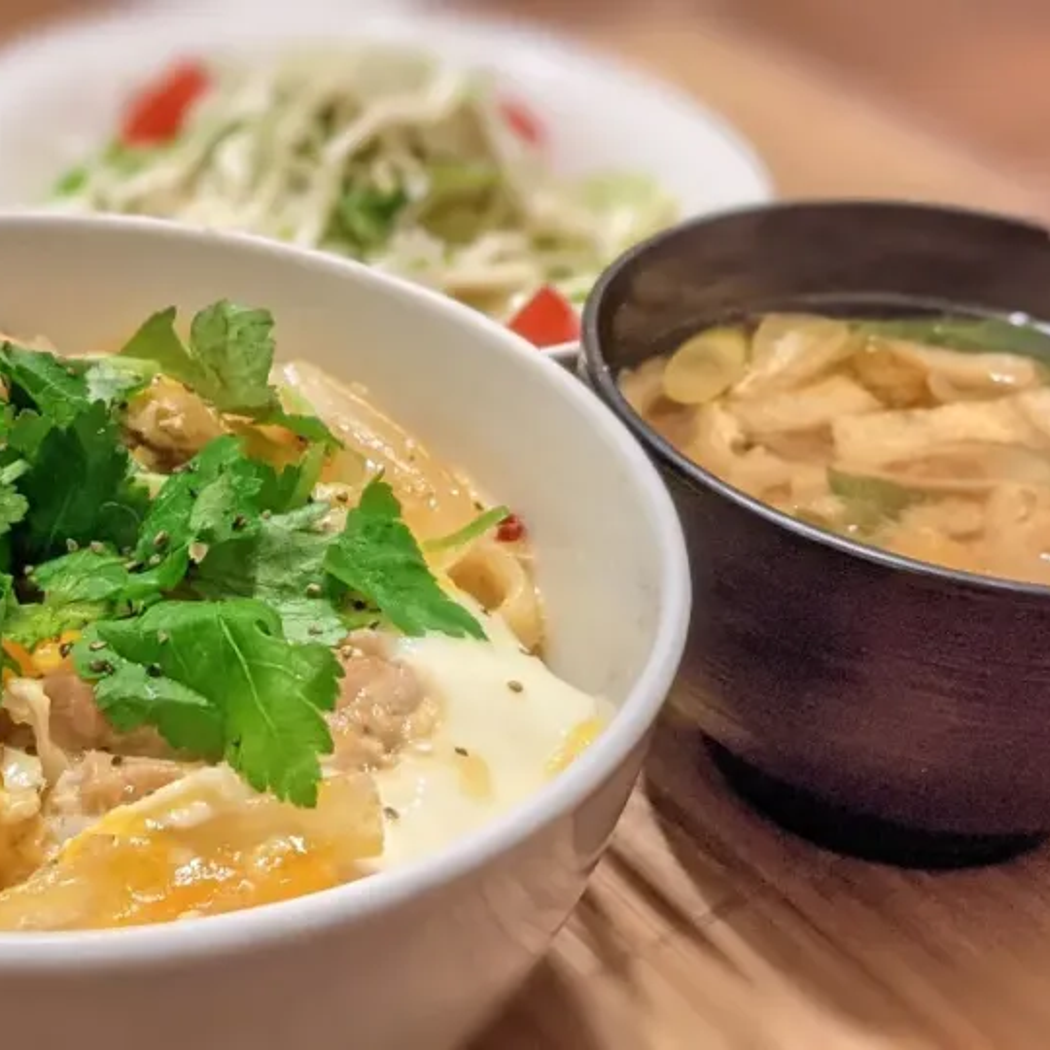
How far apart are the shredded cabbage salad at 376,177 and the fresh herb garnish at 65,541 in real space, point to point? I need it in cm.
24.3 cm

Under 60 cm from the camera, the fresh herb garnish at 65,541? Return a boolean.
true

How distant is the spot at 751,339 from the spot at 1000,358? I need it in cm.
~3.6 cm

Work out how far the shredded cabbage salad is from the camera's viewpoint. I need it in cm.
Around 53.3 cm.

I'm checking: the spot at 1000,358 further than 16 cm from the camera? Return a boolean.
true

